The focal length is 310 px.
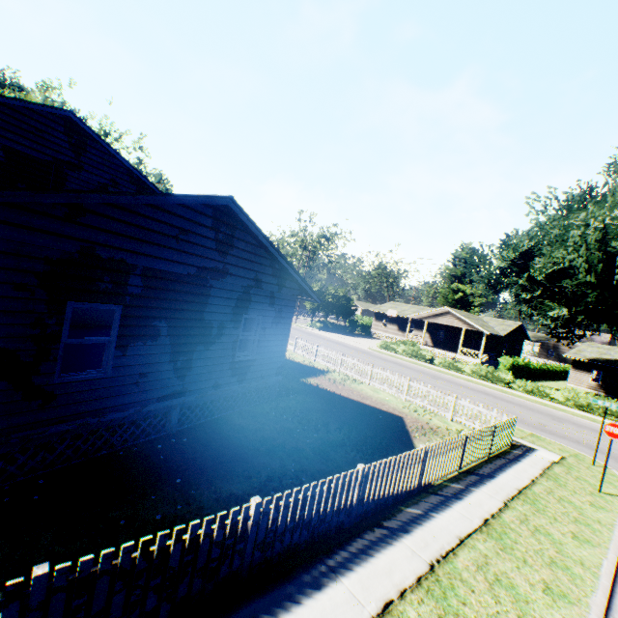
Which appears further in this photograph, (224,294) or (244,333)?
(244,333)

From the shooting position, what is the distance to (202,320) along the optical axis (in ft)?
28.9

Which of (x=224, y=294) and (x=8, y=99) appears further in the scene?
(x=8, y=99)

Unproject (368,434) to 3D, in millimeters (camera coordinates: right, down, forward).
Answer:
(2170, 4569, 11289)

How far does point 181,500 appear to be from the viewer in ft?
20.2

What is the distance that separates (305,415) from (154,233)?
27.1 ft

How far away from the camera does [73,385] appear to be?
6.27m

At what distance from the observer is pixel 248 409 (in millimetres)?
11336

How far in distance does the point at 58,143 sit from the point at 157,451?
13.8 m

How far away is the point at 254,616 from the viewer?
13.7 ft

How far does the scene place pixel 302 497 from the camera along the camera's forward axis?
5270mm

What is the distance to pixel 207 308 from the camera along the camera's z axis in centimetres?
888

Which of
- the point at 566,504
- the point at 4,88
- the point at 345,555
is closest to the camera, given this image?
the point at 345,555

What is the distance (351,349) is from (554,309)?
58.2ft

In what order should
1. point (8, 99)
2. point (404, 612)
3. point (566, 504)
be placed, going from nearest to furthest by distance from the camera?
point (404, 612) < point (566, 504) < point (8, 99)

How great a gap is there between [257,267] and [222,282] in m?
1.60

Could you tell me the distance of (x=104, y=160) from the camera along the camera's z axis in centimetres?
1477

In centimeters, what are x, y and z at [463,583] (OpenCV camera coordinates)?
(270, 478, 538)

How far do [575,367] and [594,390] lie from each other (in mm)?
3110

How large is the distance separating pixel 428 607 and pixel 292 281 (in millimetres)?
9858

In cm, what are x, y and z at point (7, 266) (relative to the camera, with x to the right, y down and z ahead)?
(-496, -71, 508)

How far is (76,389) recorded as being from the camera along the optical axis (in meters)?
6.33

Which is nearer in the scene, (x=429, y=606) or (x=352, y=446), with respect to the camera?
(x=429, y=606)
